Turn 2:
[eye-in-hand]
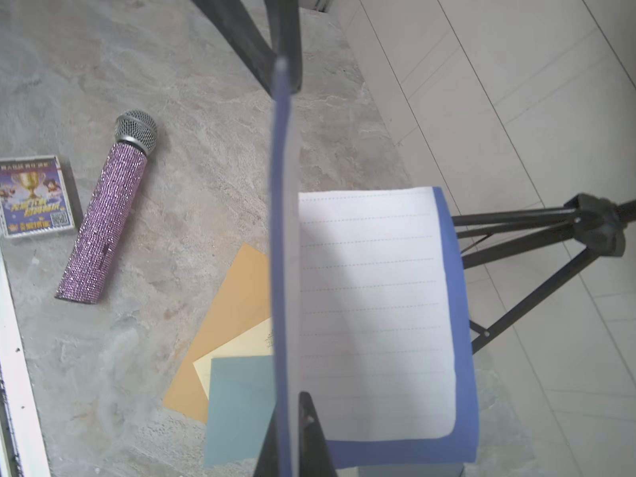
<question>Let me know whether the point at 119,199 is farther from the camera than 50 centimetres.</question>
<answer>No.</answer>
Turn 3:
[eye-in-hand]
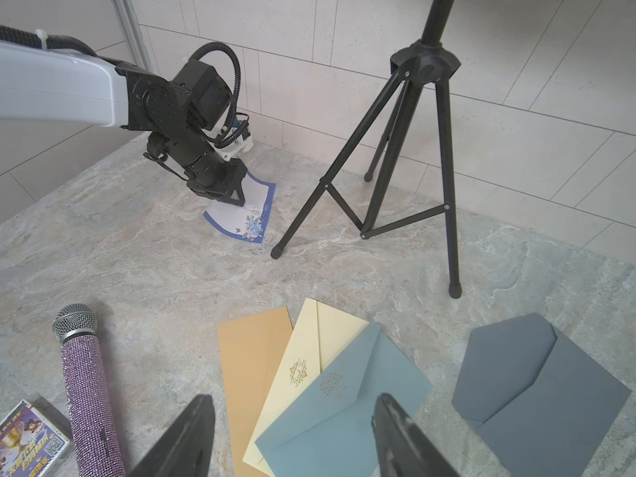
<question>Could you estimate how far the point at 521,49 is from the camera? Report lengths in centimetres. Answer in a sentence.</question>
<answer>From the look of it, the point at 521,49 is 43.0 centimetres from the camera.</answer>
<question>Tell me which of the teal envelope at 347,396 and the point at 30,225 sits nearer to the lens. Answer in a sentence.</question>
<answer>Depth-wise, of the teal envelope at 347,396 and the point at 30,225, the nearer is the teal envelope at 347,396.</answer>
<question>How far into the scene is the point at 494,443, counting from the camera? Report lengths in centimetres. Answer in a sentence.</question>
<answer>The camera is separated from the point at 494,443 by 34.2 centimetres.</answer>
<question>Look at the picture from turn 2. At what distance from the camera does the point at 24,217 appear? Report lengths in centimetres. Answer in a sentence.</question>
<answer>The point at 24,217 sits 25.7 centimetres from the camera.</answer>
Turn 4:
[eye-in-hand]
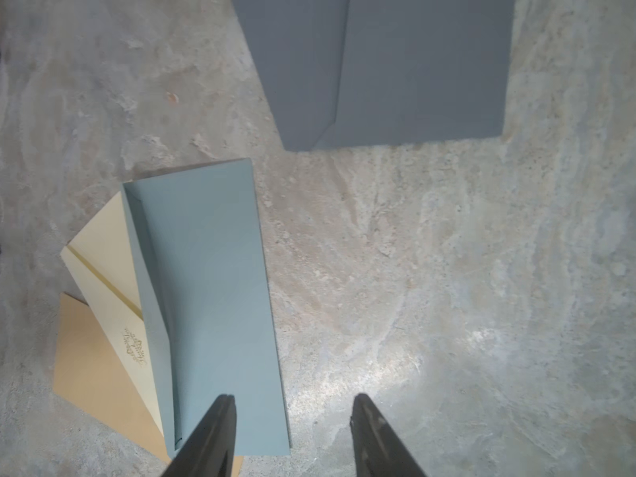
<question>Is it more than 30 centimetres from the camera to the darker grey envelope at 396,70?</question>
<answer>No.</answer>
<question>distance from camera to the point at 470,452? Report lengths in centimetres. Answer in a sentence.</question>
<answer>In this image, the depth of the point at 470,452 is roughly 18.8 centimetres.</answer>
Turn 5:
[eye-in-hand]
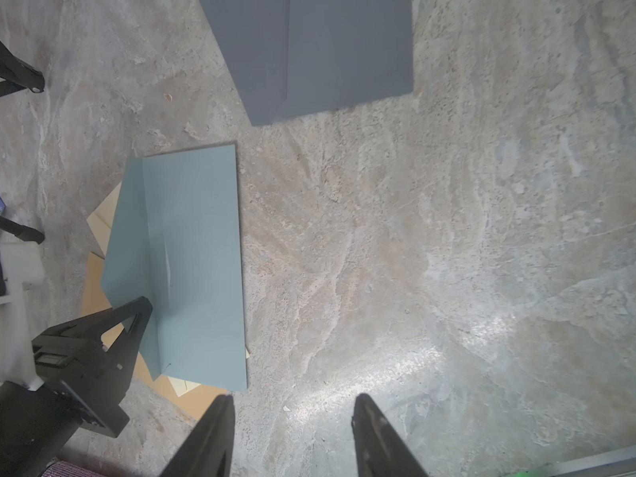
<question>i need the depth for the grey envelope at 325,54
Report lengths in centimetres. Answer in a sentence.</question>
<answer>The distance between the lens and the grey envelope at 325,54 is 21.7 centimetres.</answer>
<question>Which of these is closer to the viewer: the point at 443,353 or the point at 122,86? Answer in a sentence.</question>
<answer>Comparing how far the point at 443,353 and the point at 122,86 are from the camera, the nearer is the point at 443,353.</answer>
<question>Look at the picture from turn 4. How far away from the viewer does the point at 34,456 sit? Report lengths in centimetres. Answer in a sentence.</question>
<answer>The z-distance from the camera to the point at 34,456 is 27.1 centimetres.</answer>
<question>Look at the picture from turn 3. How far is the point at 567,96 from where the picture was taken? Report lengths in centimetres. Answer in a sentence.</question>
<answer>The distance from the camera to the point at 567,96 is 44.7 centimetres.</answer>
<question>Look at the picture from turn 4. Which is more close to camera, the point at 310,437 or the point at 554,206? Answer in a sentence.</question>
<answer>When the point at 310,437 and the point at 554,206 are compared by distance to the camera, the closer is the point at 554,206.</answer>
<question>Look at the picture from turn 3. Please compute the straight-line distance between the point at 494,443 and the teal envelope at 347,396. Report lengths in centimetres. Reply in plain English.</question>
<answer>Straight-line distance, the point at 494,443 to the teal envelope at 347,396: 18.3 centimetres.</answer>
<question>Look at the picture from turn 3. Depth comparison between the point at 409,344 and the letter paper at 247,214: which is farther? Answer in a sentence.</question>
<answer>For the point at 409,344 versus the letter paper at 247,214, the deeper object is the letter paper at 247,214.</answer>
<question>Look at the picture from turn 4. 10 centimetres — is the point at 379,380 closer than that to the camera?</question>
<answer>No.</answer>
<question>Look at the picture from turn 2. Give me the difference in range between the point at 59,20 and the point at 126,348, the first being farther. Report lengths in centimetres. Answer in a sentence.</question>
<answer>Along the viewing axis, the point at 59,20 lies beyond the point at 126,348 by 8.4 centimetres.</answer>
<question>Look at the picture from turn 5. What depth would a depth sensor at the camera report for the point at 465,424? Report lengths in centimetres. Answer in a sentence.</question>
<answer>The camera's distance to the point at 465,424 comes out to 21.0 centimetres.</answer>
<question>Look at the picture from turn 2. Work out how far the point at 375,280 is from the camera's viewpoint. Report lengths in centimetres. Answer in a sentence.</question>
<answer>The scene depth at the point at 375,280 is 15.3 centimetres.</answer>
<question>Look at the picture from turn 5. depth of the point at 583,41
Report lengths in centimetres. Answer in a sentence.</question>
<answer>The depth of the point at 583,41 is 18.3 centimetres.</answer>
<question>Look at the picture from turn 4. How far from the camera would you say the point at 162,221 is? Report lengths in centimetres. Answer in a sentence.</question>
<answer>The point at 162,221 appears at a camera distance of 21.2 centimetres.</answer>
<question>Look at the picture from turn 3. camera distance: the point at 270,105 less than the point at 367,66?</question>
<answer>No.</answer>
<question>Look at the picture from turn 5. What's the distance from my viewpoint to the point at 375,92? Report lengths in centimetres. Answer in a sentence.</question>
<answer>From the look of it, the point at 375,92 is 21.1 centimetres from the camera.</answer>
